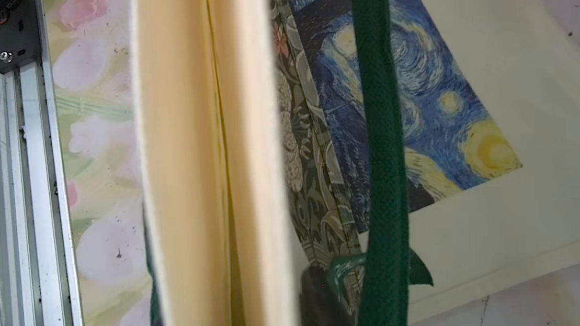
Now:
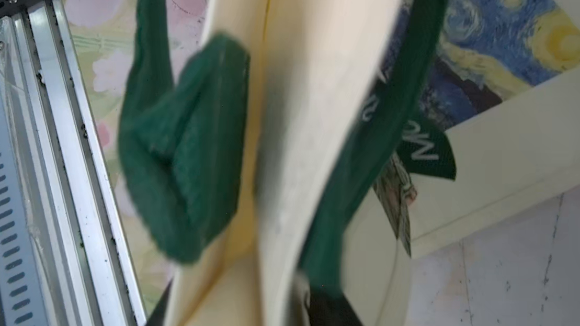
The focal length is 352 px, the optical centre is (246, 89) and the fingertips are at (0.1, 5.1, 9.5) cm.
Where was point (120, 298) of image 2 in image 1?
out of view
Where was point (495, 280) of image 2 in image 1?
out of view
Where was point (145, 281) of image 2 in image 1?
out of view
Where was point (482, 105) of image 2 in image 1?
[416, 203]
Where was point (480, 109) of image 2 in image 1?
[414, 207]
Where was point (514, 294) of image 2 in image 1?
out of view
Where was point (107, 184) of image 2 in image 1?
[70, 243]
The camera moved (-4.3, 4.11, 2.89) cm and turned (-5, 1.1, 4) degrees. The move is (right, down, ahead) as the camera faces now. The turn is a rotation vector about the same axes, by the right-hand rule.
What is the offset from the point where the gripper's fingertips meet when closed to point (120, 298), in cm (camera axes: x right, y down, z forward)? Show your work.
In image 1: out of view, so can't triangulate
Depth ≈ 30.6 cm
Right of the camera ≈ -10.9 cm
Down from the camera ≈ 17.0 cm
Offset = (right, down, depth) - fingertips = (-10.9, 17.0, 30.6) - (0.1, 5.1, 9.5) = (-11.0, 11.9, 21.1) cm
Between the fingers? no
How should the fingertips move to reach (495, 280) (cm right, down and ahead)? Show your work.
In image 1: out of view, so can't triangulate
Depth ≈ 25.7 cm
Right of the camera ≈ 18.3 cm
Down from the camera ≈ 13.1 cm
Offset = (right, down, depth) - fingertips = (18.3, 13.1, 25.7) - (0.1, 5.1, 9.5) = (18.2, 8.0, 16.2) cm
Between the fingers? no
